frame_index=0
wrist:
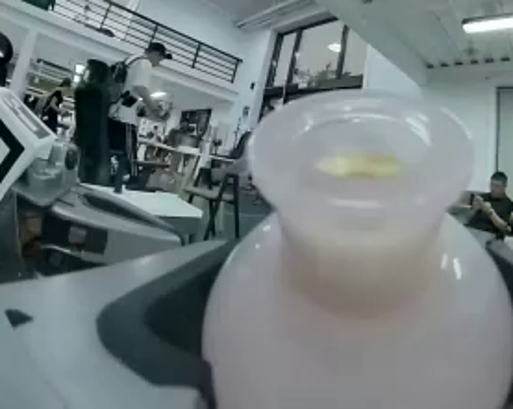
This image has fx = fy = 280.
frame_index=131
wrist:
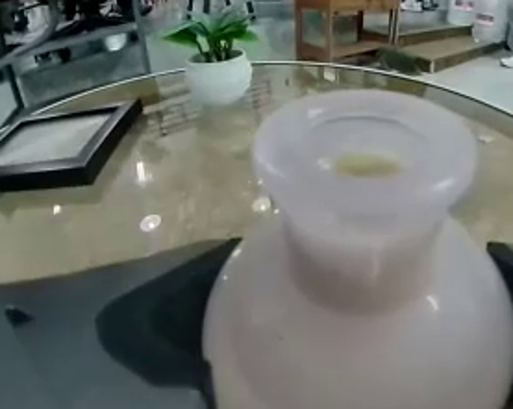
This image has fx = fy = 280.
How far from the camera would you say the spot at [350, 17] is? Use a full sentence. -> Relative to the camera, the spot at [350, 17] sits at a depth of 1.52 m.
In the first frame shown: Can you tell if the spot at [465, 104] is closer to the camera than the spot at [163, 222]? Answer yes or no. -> no
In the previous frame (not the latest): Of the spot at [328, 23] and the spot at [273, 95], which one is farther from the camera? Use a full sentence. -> Of the spot at [273, 95] and the spot at [328, 23], the one with the larger depth is the spot at [273, 95].
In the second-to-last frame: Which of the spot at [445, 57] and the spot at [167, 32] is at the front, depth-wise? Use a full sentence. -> Between the spot at [167, 32] and the spot at [445, 57], the nearer to the camera turns out to be the spot at [445, 57].
